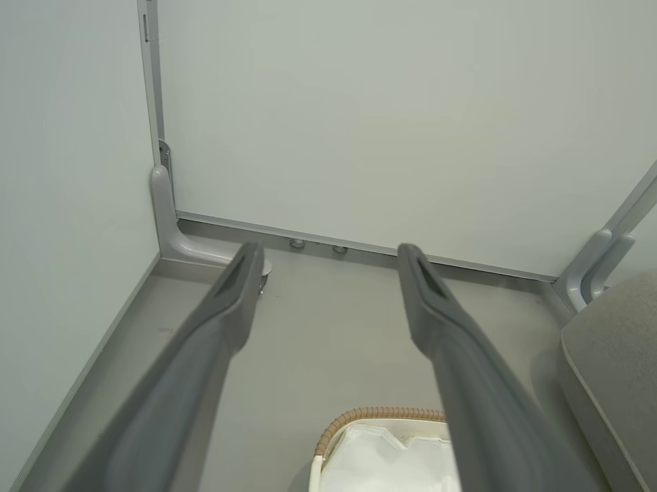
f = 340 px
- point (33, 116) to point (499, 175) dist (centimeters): 71.6
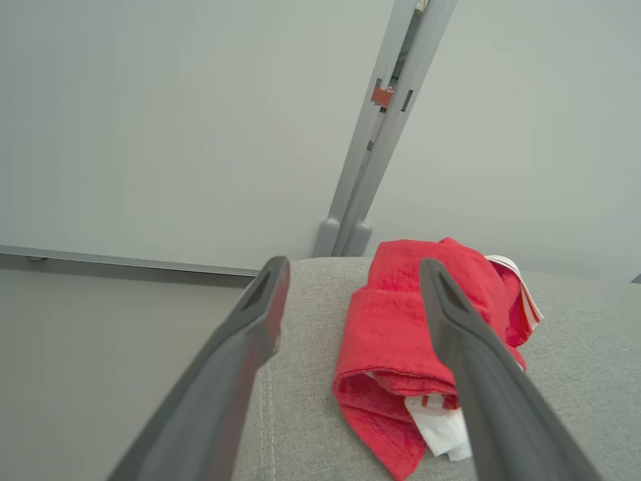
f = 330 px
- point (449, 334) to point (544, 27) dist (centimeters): 61.2
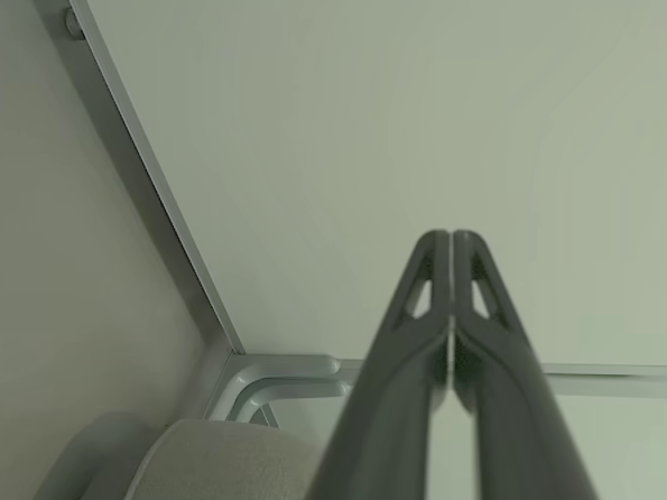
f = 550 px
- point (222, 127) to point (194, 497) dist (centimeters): 41.4
